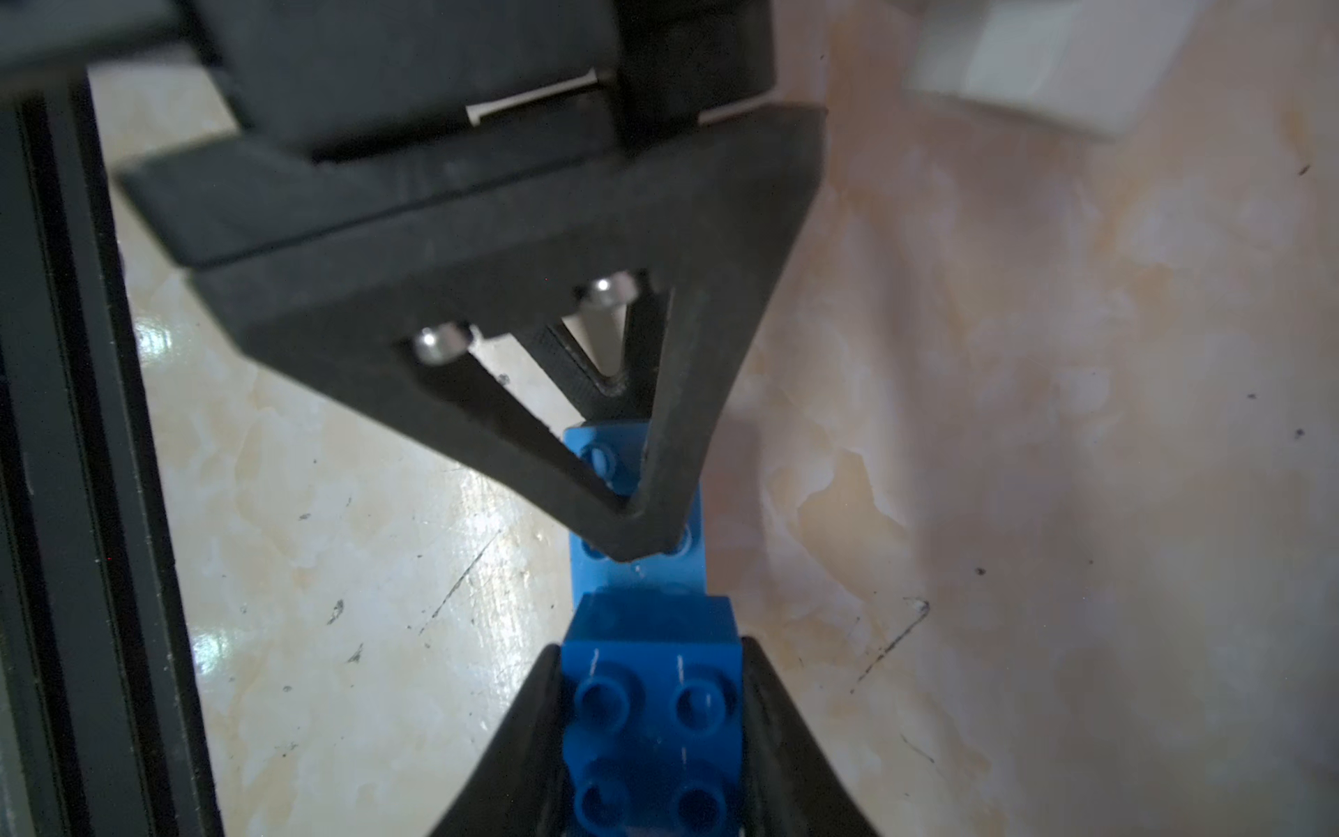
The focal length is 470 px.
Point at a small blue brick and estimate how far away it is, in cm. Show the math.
Position in the image: (653, 652)
Endpoints: (572, 713), (739, 712)
Size in the image = √((739 - 572)² + (713 - 712)²) = 167 px
Actual size ≈ 2.7 cm
Depth = focal length · actual size / size in the image = 470 · 2.7 / 167 = 7.6 cm
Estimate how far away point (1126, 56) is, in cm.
7.3
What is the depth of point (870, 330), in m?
0.145
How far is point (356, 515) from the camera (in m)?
0.151
